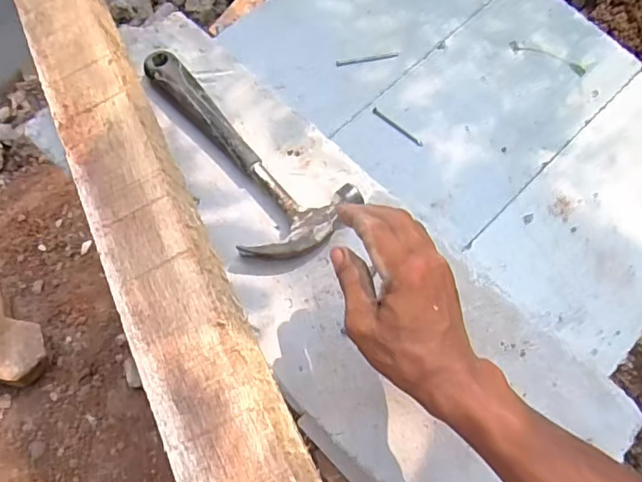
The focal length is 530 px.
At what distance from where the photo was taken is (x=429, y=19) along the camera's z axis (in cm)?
66.4

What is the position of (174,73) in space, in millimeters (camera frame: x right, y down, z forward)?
(-136, -156, 503)

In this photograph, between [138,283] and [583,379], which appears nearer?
[138,283]

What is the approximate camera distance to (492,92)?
632mm

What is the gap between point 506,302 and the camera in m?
0.451

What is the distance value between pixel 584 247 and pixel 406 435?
0.999ft

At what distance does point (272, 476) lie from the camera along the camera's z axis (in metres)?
0.264

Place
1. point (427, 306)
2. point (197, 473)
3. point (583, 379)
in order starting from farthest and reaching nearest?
point (583, 379), point (427, 306), point (197, 473)

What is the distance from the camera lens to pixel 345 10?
0.671 metres

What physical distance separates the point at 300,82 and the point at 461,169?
218 millimetres

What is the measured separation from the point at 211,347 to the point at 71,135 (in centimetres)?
18.7

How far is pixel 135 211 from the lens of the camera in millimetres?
338

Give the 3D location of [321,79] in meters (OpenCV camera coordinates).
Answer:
(0.001, -0.195, 0.640)

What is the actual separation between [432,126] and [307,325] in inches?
11.76

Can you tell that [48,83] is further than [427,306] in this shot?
Yes

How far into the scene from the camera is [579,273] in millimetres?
559

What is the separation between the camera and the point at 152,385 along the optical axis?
0.296 meters

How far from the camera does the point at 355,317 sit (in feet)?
1.056

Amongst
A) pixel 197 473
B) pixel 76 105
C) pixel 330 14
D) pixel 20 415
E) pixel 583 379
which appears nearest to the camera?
pixel 197 473

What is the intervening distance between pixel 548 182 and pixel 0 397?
868 mm

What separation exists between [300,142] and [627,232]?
1.232 feet

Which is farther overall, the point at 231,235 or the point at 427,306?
the point at 231,235

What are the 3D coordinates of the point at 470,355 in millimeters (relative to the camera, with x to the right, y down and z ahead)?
(89, 68, 313)
